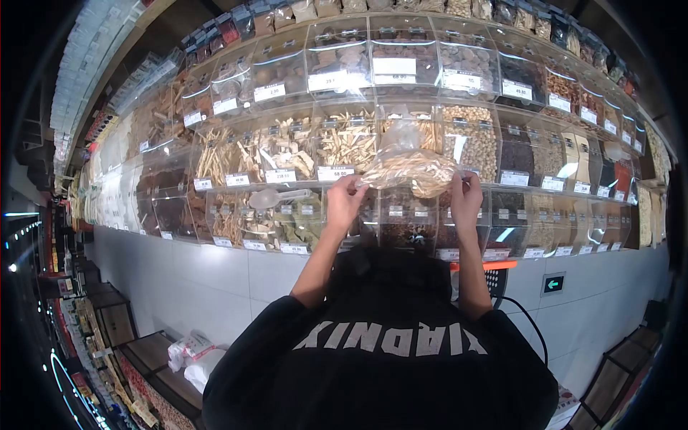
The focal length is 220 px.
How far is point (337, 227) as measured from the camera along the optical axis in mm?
472

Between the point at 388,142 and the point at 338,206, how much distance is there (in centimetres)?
25.2

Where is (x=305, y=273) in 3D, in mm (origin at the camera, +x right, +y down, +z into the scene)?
(-88, 112, 441)

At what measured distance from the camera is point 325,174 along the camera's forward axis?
1.939 ft

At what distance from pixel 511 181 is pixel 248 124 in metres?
0.91

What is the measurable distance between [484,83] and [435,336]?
1.878 ft

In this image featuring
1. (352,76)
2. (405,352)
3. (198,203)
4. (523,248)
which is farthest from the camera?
(198,203)

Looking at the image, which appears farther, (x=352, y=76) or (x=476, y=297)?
(x=352, y=76)

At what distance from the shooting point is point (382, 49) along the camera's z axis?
43.8 centimetres

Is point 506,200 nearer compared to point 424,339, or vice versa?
point 424,339

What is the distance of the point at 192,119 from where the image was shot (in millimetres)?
580

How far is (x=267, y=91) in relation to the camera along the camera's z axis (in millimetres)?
513

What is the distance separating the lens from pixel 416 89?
47.2cm

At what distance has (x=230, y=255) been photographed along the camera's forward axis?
1.62m

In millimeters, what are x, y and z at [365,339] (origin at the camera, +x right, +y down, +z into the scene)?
(20, 145, 237)

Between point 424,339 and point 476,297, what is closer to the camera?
point 424,339

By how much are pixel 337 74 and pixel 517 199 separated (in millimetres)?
671

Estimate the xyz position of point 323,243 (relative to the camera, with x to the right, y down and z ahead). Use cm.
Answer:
(-5.2, 5.0, 45.8)

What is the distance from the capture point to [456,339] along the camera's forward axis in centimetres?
22.7

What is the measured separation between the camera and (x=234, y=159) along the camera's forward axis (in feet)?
2.32

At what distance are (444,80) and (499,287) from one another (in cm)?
84.4

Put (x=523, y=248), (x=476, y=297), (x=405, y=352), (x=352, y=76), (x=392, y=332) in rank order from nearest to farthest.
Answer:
(x=405, y=352)
(x=392, y=332)
(x=476, y=297)
(x=352, y=76)
(x=523, y=248)

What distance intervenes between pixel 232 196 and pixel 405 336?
0.81 metres
